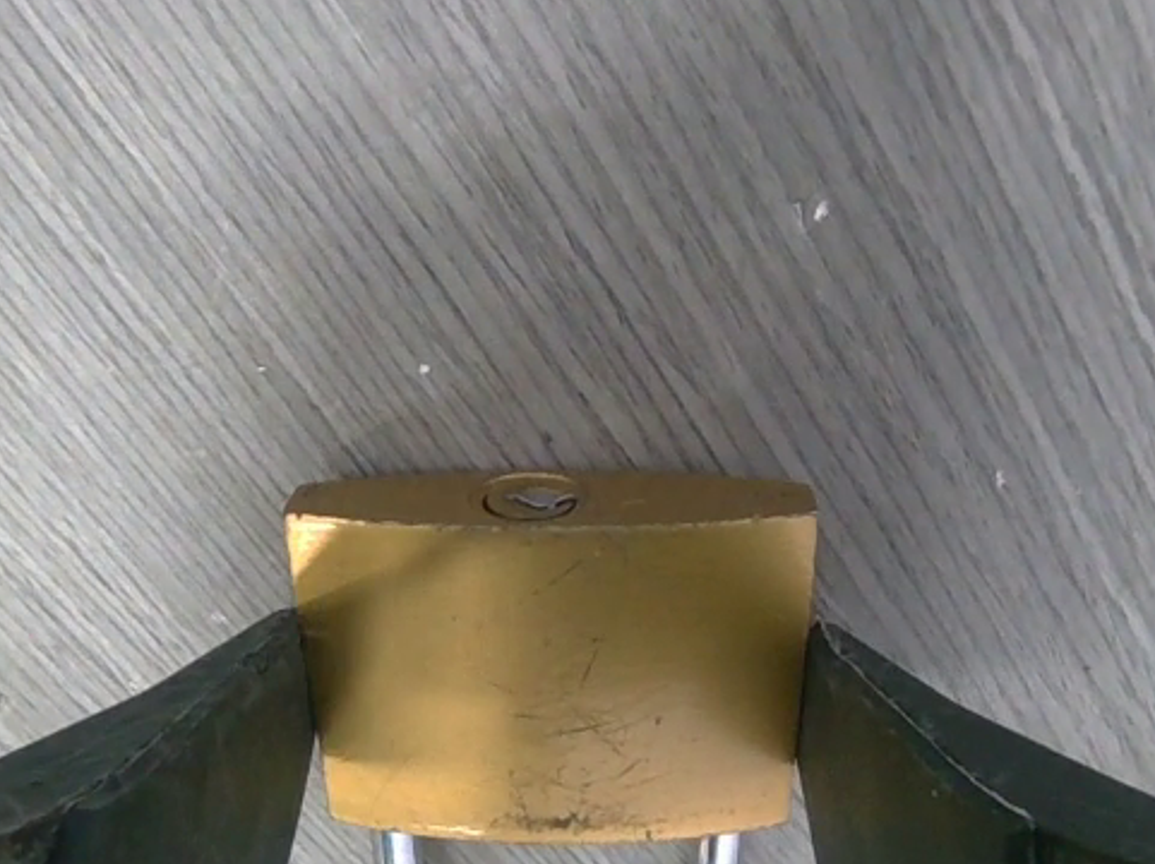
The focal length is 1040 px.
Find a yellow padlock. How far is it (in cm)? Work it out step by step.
Position in the image: (555, 620)
Edge pixels: (308, 657), (800, 657)
Apparent size = 800 - 308 = 492 px
Real size ≈ 6.5 cm
Depth = focal length · real size / apparent size = 1040 · 6.5 / 492 = 13.7 cm
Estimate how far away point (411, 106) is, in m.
0.12
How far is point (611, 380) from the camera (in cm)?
13.5
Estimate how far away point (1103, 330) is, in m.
0.13
